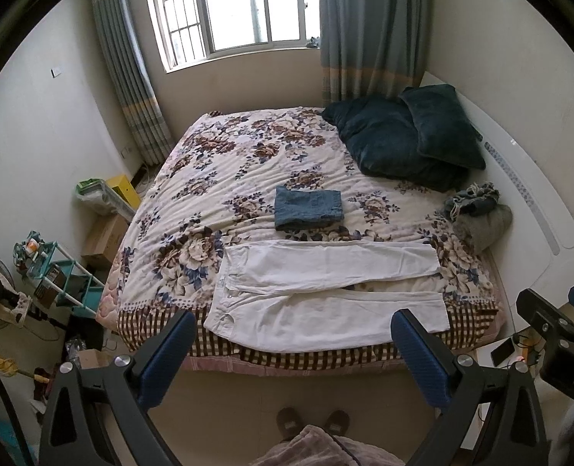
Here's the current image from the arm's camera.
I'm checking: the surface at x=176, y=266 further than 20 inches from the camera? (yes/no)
yes
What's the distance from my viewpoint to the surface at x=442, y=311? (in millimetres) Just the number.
670
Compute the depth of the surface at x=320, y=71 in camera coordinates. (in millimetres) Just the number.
1582
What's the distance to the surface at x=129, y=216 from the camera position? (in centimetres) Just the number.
165.7
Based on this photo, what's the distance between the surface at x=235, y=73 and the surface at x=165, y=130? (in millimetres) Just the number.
891
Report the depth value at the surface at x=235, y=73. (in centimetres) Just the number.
161.9
